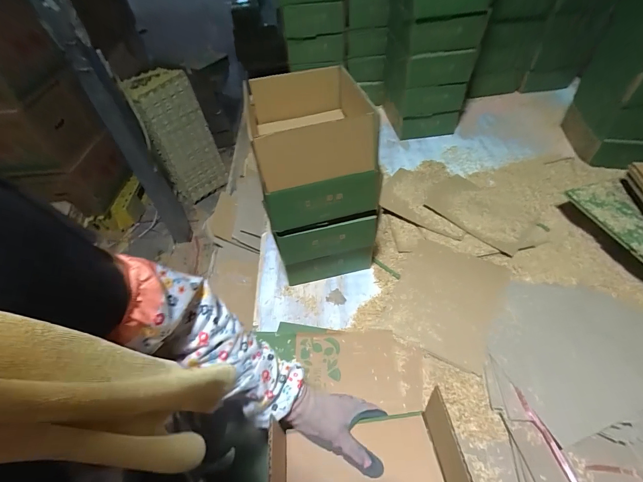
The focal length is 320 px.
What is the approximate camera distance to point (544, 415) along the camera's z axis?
1.642 feet

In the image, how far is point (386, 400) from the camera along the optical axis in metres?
0.527

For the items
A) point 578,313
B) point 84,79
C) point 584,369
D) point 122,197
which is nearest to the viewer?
point 584,369

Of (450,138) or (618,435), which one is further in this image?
(450,138)

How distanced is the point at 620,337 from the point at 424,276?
13.82 inches

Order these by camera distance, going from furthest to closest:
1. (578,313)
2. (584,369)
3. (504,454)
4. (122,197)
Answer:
(122,197) → (578,313) → (584,369) → (504,454)

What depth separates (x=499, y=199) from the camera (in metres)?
0.815

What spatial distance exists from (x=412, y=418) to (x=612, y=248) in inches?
24.58

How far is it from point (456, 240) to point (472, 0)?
1.758 ft

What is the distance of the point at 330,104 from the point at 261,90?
140 mm

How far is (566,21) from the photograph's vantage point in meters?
0.977

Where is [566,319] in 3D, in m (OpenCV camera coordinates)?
(0.456, 0.146, 0.602)

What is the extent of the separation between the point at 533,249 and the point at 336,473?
624mm

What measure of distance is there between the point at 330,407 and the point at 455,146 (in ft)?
2.824

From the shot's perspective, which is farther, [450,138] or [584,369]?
[450,138]

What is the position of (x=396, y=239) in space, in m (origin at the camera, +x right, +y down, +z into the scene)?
(0.176, -0.005, 0.762)

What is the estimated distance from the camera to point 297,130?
18.98 inches

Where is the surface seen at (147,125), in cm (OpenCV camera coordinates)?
(-84.4, -56.1, 154.2)

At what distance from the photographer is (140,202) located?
75.63 inches

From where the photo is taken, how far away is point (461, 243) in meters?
0.725

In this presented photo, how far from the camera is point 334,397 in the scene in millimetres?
443

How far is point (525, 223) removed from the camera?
0.764 metres

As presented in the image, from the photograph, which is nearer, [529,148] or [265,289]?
[265,289]
